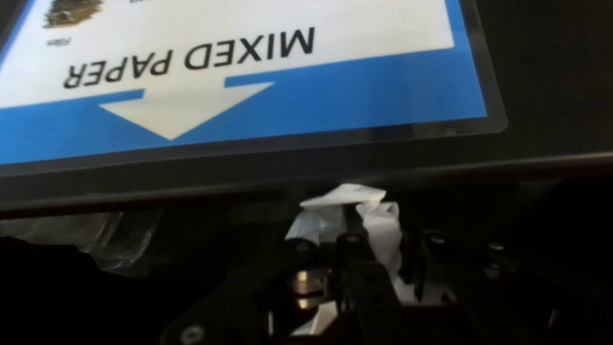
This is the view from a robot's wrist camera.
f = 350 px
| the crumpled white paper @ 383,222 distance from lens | 14.5 cm |
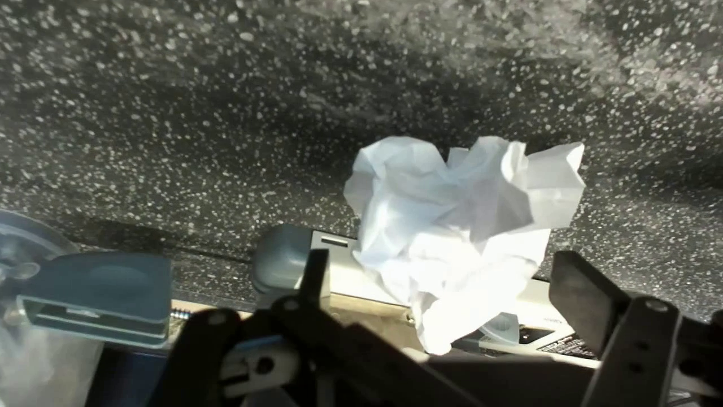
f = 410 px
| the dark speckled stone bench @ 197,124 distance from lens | 16.8 cm |
